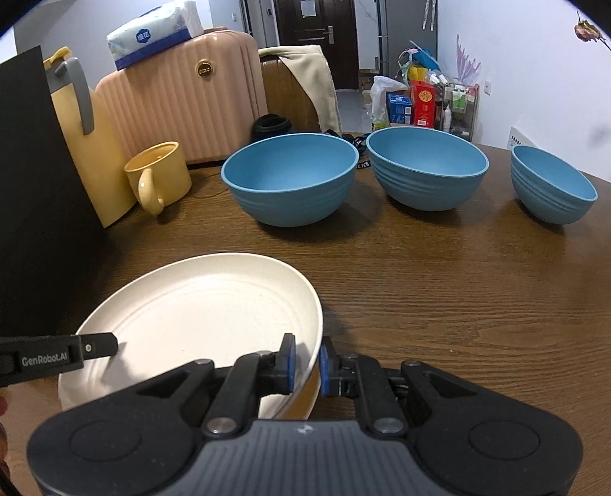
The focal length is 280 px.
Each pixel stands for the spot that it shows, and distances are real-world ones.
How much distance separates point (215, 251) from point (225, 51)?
30.5cm

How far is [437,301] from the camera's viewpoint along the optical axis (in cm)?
23.5

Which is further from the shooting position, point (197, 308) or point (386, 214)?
point (386, 214)

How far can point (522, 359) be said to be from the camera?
0.182m

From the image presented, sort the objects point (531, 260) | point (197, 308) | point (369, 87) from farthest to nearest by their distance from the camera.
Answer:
point (369, 87)
point (531, 260)
point (197, 308)

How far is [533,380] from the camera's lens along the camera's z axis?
167 millimetres

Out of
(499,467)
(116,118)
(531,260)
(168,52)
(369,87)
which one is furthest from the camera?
(369,87)

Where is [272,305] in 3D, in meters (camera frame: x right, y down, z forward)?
(-0.024, 0.020, 0.191)

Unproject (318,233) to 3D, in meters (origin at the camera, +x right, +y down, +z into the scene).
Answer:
(0.012, -0.046, 0.310)

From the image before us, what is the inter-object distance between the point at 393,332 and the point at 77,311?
0.360 metres

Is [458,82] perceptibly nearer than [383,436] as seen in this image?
No

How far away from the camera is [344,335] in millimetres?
223

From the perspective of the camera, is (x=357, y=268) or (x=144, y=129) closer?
(x=357, y=268)

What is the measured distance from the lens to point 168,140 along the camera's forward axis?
0.424m

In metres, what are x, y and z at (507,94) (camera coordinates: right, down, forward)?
(1.094, -0.988, 1.021)

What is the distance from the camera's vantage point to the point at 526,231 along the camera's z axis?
285mm

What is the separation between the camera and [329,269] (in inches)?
10.75

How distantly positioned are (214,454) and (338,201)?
0.866 feet

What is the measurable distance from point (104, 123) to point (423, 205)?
465 millimetres

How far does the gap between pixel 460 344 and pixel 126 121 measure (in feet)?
1.987

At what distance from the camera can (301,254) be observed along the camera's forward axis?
0.957 ft

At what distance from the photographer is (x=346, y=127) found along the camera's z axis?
2.613m

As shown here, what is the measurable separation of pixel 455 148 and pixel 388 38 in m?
2.756
